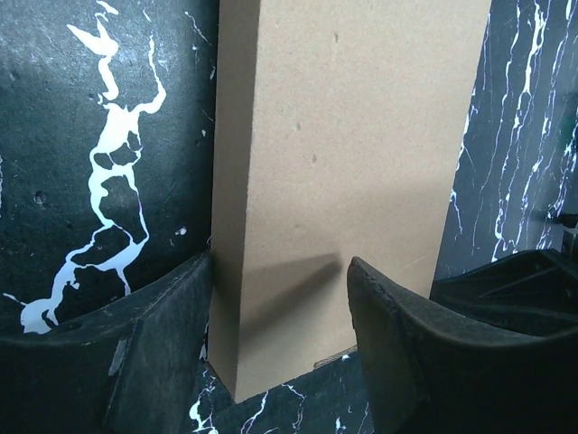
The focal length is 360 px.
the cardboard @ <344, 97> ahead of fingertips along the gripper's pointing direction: 0.03 m
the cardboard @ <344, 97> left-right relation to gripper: right
